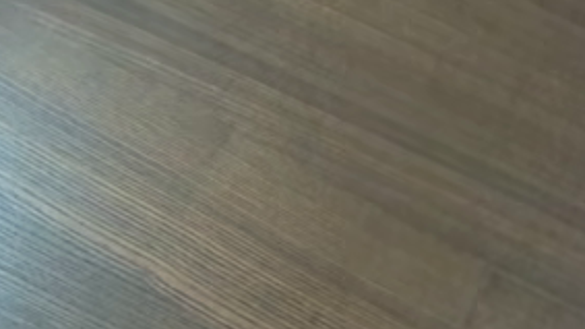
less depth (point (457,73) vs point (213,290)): Point (213,290).
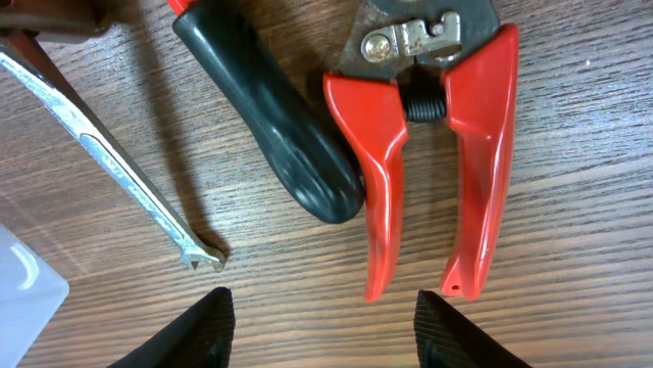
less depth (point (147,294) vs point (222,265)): Point (222,265).
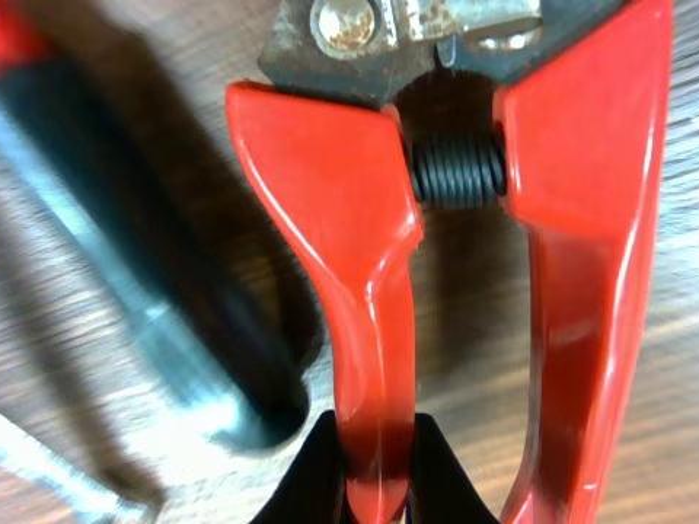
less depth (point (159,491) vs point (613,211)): Point (613,211).
